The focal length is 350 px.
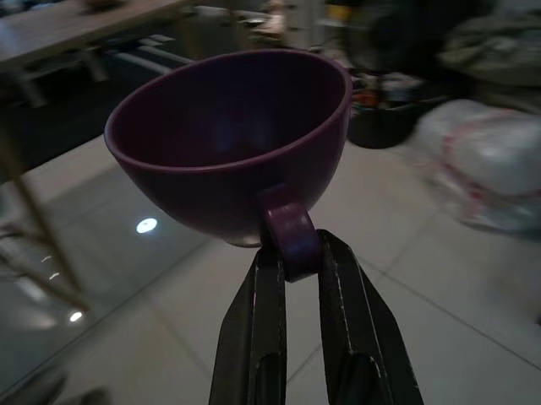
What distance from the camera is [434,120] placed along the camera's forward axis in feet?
3.785

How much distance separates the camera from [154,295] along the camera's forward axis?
1059 millimetres

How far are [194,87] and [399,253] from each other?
1006 millimetres

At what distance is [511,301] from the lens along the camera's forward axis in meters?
0.909

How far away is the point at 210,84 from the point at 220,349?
129 millimetres

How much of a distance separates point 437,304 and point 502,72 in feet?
2.388

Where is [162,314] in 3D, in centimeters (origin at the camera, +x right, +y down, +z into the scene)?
(-32.5, 32.8, 100.8)

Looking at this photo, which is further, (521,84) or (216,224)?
(521,84)

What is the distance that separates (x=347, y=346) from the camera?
0.068 metres

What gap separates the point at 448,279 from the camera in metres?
0.970

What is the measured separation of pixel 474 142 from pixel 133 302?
113.1cm

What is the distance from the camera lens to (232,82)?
167 millimetres

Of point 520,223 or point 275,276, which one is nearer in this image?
point 275,276

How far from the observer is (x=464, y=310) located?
907 millimetres

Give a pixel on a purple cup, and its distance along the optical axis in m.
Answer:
(233, 139), 0.176 m

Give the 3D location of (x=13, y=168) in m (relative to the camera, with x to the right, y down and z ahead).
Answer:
(-0.670, -0.089, 0.885)

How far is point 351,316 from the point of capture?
0.238ft

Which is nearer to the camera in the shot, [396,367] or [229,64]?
[396,367]
